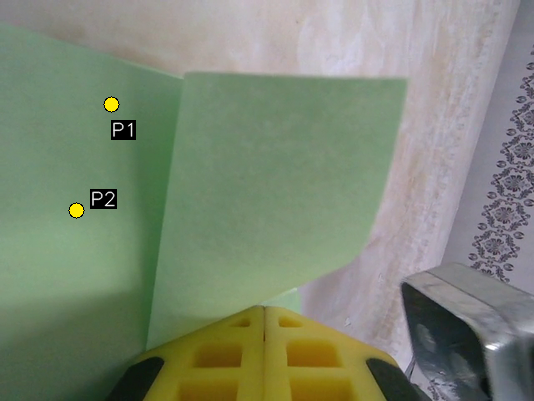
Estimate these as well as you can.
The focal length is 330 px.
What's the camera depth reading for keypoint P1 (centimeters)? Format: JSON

{"result_cm": 4.9}

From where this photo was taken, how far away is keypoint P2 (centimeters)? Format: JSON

{"result_cm": 4.9}

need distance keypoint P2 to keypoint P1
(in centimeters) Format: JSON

{"result_cm": 1.7}

